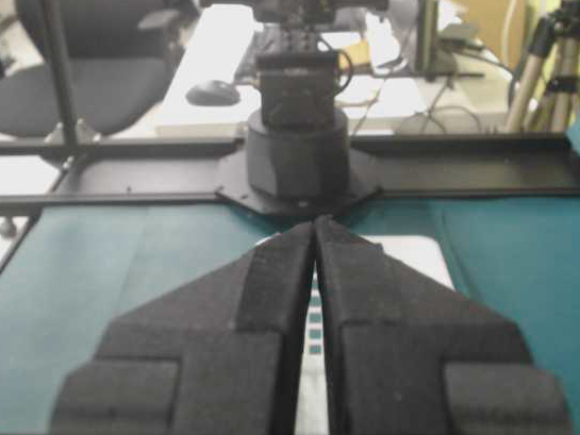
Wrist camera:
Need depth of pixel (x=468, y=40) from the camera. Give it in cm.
About 145.4 centimeters
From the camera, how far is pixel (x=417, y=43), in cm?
About 134.7 centimeters
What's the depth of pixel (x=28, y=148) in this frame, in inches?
About 36.2 inches
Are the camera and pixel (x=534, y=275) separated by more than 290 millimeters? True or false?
True
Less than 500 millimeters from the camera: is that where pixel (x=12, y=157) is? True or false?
False
